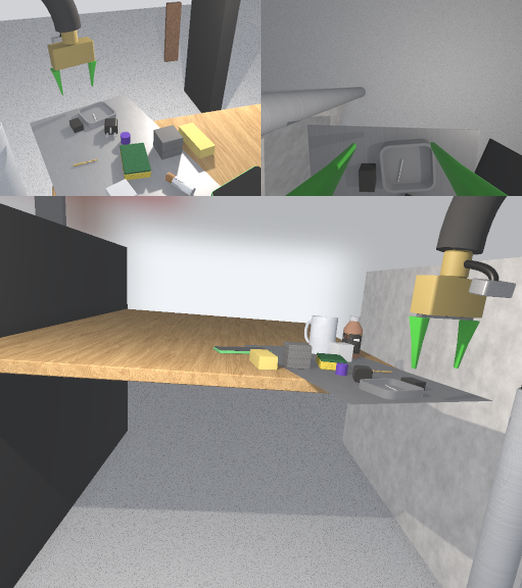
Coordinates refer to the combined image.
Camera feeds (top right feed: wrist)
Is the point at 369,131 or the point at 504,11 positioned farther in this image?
the point at 504,11

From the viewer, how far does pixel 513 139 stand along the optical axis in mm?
990

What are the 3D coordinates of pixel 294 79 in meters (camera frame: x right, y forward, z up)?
(-0.865, 0.948, 0.165)

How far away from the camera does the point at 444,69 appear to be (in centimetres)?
92.3

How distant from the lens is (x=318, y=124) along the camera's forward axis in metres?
0.658

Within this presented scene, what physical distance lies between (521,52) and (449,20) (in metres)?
0.673

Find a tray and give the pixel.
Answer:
(412, 167)

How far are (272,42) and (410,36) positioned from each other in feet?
3.873

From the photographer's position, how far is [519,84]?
0.930 metres

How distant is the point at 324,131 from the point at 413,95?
81.9 cm

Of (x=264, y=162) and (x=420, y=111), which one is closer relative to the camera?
(x=264, y=162)

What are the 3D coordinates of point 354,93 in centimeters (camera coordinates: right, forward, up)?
(-23.5, 68.0, 2.7)

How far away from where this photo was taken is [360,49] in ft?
2.988

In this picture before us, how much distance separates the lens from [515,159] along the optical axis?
773 millimetres

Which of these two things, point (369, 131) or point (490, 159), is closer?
point (369, 131)

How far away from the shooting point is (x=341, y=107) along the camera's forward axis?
0.936 meters

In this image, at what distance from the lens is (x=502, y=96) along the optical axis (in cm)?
94.4

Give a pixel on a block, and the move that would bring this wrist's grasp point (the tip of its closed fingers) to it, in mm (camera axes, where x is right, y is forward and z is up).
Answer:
(367, 177), offset (-48, 59, -87)

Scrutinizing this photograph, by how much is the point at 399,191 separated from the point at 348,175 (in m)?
0.108
